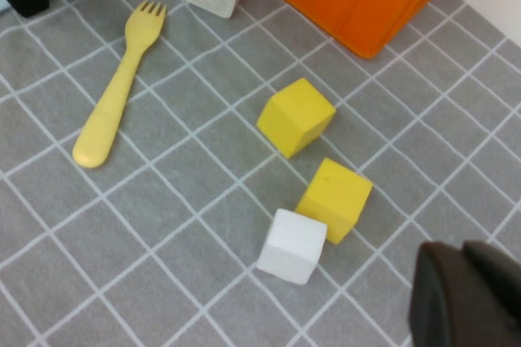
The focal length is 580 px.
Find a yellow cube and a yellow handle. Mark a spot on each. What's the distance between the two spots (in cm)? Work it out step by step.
Yellow cube: pixel (297, 113), depth ≈ 40.2 cm
Yellow handle: pixel (91, 149), depth ≈ 38.8 cm
Difference in the image plane ≈ 14.1 cm
Depth difference = 40.2 − 38.8 = 1.4 cm
Distance = √(difference in the image plane² + depth difference²) = √(14.1² + 1.4²) = 14.2 cm
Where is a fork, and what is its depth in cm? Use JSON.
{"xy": [145, 22], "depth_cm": 45.4}
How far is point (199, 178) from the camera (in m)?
0.40
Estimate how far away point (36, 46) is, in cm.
42.9
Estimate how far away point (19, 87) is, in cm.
40.9
